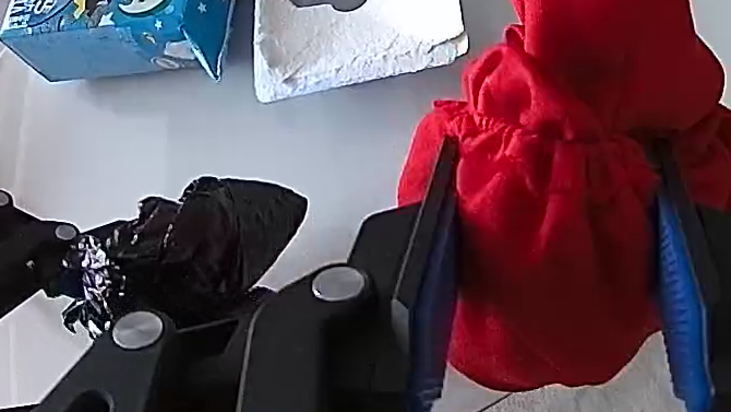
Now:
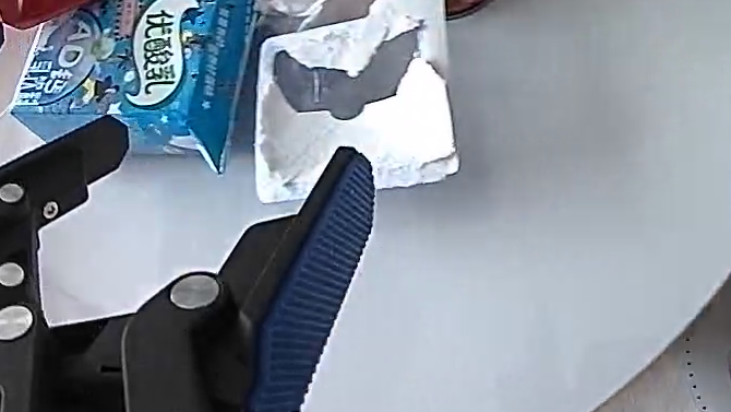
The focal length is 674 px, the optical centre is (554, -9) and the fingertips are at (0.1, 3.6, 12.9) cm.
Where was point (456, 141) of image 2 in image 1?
[465, 22]
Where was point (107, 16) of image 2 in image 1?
out of view
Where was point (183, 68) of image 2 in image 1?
out of view
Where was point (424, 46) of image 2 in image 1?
out of view
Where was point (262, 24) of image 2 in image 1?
out of view
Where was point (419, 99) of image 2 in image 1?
out of view
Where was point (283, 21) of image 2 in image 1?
out of view
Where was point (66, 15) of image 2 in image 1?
out of view
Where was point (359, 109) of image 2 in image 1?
out of view
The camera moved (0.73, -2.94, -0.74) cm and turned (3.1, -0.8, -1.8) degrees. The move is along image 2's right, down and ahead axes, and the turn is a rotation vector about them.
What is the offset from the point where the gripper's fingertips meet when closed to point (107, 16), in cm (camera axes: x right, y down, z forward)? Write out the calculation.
Same point in image 1: out of view, so can't triangulate
Depth by eye ≈ 25.5 cm
Right of the camera ≈ -20.2 cm
Down from the camera ≈ 1.2 cm
Offset = (right, down, depth) − fingertips = (-20.2, 1.2, 25.5) − (0.1, 3.6, 12.9) = (-20.3, -2.4, 12.6) cm
Would closing now pinch that exact spot? no
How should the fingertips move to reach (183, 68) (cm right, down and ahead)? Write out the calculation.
Same point in image 1: out of view, so can't triangulate
Depth by eye ≈ 23.7 cm
Right of the camera ≈ -14.7 cm
Down from the camera ≈ 3.1 cm
Offset = (right, down, depth) − fingertips = (-14.7, 3.1, 23.7) − (0.1, 3.6, 12.9) = (-14.8, -0.5, 10.8) cm
Would closing now pinch that exact spot? no
